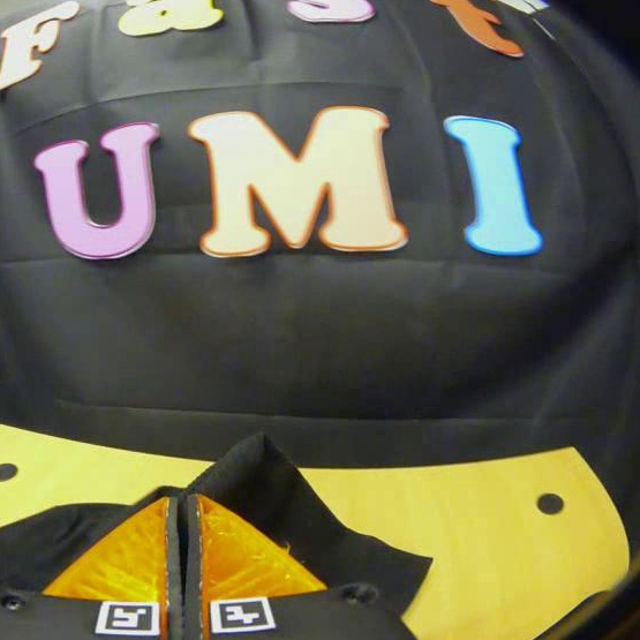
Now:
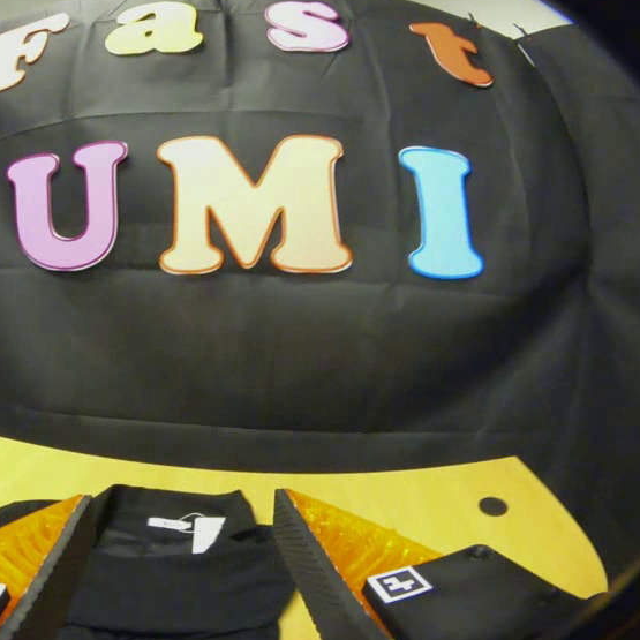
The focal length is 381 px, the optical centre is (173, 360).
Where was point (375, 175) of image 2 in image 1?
[422, 146]
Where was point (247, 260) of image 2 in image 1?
[295, 239]
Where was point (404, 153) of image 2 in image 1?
[450, 123]
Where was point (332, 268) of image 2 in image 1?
[386, 245]
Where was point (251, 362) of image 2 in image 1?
[305, 348]
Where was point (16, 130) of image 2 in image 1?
[40, 119]
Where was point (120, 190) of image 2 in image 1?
[154, 173]
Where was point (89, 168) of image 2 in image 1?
[119, 152]
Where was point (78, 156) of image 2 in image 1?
[107, 140]
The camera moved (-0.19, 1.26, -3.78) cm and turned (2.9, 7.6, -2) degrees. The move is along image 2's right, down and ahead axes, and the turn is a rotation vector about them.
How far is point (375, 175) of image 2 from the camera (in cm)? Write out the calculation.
Match in image 1: (422, 146)
Lens distortion: too large to triangulate
Estimated depth ≈ 57.9 cm
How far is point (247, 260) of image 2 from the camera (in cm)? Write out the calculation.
Match in image 1: (295, 239)
Lens distortion: too large to triangulate
Estimated depth ≈ 68.0 cm
